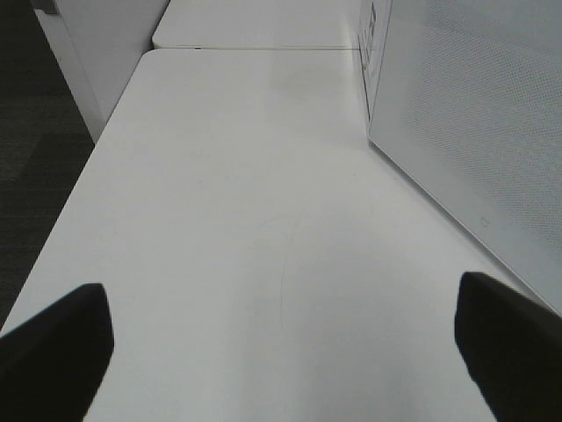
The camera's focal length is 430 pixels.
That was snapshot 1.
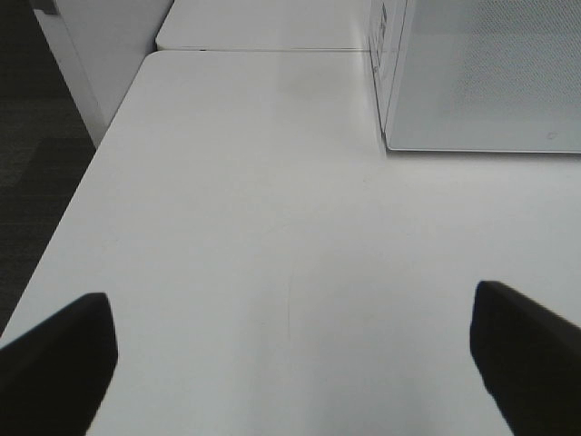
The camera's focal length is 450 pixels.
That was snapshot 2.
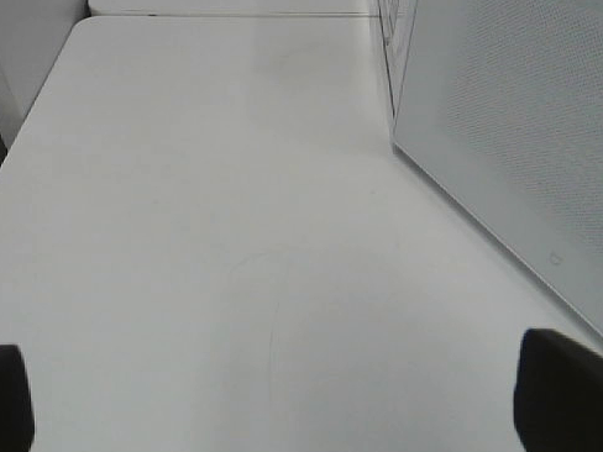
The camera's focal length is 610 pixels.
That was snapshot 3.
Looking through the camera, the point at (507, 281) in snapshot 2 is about 41.5 cm away.
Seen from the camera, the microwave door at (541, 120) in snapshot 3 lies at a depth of 38.2 cm.
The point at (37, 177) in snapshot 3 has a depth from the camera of 52.0 cm.
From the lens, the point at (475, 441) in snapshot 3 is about 37.2 cm away.
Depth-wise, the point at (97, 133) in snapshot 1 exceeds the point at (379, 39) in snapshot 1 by 12.4 cm.
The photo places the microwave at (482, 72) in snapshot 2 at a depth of 44.5 cm.
